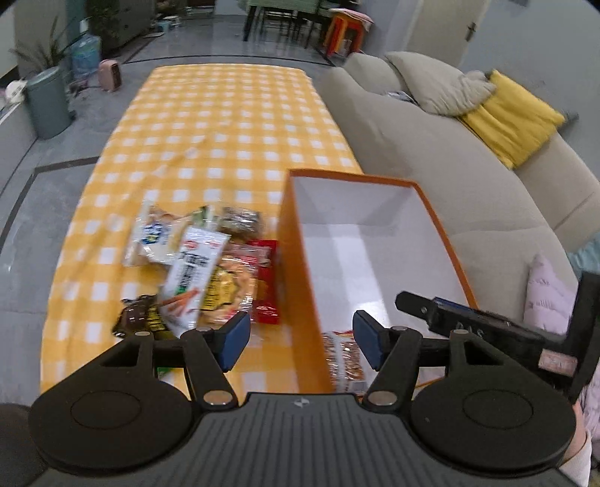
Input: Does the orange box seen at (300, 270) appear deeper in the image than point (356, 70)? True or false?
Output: false
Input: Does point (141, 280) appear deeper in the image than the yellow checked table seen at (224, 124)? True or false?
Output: false
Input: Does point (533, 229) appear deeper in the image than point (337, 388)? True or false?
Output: true
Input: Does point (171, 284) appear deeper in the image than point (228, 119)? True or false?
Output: false
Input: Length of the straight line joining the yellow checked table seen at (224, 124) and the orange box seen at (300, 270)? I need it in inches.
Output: 18.7 inches
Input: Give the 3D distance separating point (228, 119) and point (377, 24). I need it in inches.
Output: 99.6 inches
